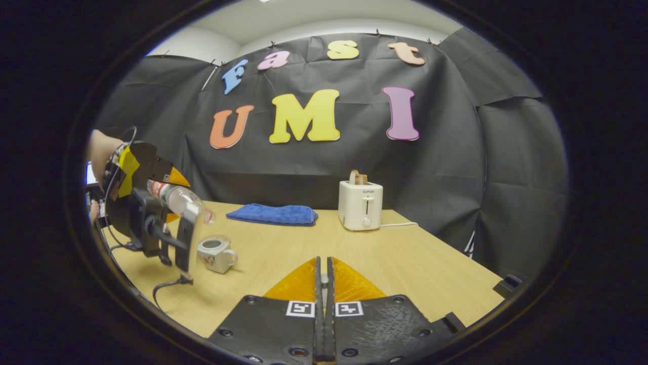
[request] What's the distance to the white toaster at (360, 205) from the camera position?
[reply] approx. 0.497 metres
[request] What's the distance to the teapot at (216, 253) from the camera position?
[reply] approx. 0.216 metres
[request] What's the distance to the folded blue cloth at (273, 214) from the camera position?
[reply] approx. 0.599 metres
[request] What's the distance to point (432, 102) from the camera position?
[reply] approx. 0.559 metres
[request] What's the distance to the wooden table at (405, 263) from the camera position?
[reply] approx. 0.294 metres
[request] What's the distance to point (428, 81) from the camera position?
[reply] approx. 0.542 metres
